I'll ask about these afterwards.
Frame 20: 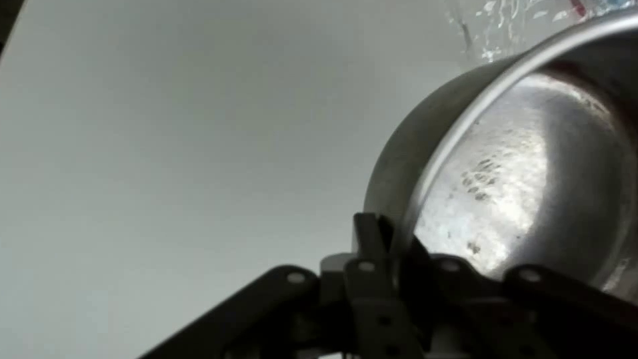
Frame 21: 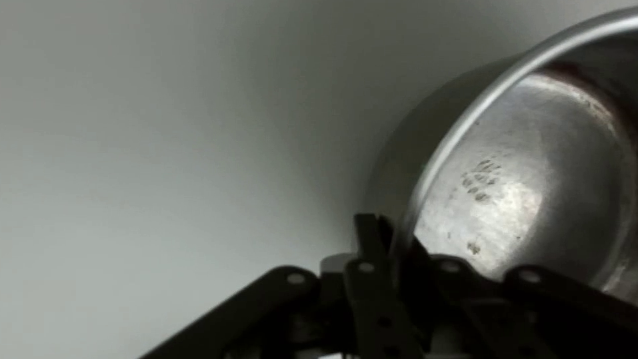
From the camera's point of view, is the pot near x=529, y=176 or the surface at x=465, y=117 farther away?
The pot near x=529, y=176

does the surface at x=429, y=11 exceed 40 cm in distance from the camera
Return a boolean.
False

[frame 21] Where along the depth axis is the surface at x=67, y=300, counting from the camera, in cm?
19.9 cm

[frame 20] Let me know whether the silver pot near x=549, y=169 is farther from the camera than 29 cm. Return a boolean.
False

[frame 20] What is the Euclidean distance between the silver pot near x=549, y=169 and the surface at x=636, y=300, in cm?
6.5 cm

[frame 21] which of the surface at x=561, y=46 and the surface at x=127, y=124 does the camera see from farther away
The surface at x=127, y=124

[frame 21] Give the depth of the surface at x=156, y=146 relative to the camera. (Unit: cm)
19.6 cm

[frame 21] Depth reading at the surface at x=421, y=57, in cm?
21.4 cm

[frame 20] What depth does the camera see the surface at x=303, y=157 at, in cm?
29.1 cm

